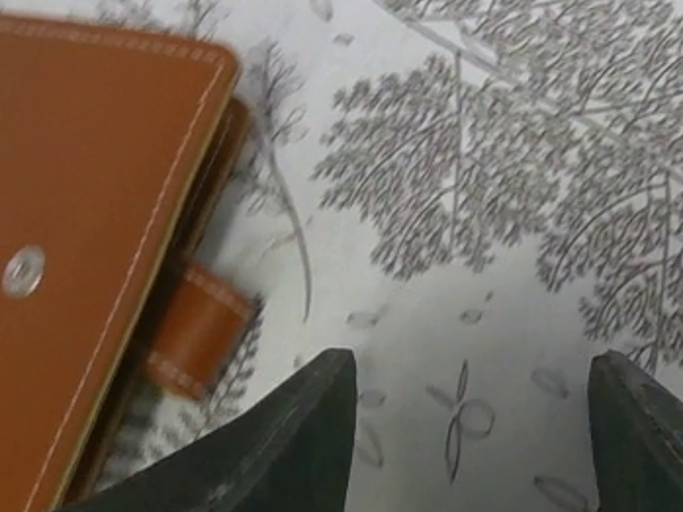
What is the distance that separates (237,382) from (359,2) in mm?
87

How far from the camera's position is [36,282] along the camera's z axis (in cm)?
16.2

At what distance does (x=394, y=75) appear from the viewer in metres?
0.182

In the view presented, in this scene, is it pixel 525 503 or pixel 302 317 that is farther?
pixel 302 317

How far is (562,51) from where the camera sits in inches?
6.80

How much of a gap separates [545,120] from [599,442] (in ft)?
0.225

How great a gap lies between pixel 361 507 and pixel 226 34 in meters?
0.110

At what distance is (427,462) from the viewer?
152mm

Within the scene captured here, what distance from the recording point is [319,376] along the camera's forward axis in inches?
5.10

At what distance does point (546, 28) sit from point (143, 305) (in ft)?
0.323

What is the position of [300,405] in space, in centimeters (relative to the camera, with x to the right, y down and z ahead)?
(-0.5, 2.0, 11.5)

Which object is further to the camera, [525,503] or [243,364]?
[243,364]

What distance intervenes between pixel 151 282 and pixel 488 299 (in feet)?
0.201

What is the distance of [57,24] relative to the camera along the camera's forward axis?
186 millimetres

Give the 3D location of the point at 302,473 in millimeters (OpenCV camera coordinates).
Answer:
(-4, 27, 108)

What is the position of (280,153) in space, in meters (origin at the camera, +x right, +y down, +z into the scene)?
(-0.012, -0.022, 0.184)

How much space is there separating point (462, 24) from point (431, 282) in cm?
5.9

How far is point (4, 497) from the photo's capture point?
0.487 feet

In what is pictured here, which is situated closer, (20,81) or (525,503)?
(525,503)

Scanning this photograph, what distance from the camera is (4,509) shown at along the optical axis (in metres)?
0.148

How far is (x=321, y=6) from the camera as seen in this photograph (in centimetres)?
19.4
